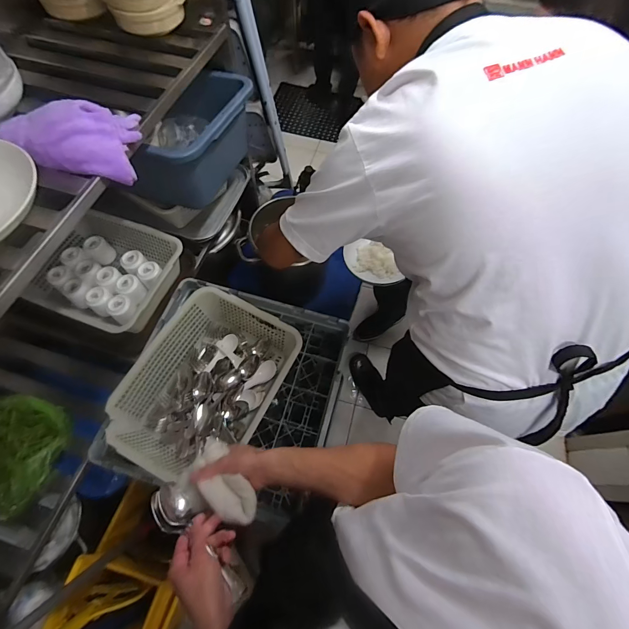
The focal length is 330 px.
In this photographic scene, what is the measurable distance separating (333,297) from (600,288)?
82.5cm

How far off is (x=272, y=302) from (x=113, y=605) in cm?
85.0

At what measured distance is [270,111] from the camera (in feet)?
3.879

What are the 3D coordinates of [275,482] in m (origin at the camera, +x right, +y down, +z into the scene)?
(-0.061, 0.264, 0.525)

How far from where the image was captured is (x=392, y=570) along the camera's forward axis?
0.768 ft

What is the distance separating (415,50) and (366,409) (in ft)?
4.277

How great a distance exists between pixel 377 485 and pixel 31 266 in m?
0.625

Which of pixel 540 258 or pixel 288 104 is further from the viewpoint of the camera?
pixel 288 104

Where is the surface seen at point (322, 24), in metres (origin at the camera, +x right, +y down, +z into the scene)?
(0.046, -1.788, 2.060)

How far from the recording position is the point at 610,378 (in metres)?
0.509

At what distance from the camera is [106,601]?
82.9 cm

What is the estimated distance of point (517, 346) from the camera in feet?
1.472

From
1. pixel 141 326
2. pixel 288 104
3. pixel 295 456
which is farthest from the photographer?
pixel 288 104

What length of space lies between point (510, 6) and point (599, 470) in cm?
184.6

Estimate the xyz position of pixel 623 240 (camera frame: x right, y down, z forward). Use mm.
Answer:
(373, -89, 402)

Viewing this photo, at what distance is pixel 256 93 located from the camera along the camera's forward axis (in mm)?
1125

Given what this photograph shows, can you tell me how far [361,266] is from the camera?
0.939 metres

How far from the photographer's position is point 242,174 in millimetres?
1162

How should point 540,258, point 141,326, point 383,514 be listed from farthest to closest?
point 141,326, point 540,258, point 383,514

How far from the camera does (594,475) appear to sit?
1262 millimetres

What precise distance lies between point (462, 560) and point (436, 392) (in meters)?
0.424

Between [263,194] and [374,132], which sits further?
[263,194]

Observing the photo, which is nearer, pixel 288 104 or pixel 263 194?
pixel 263 194
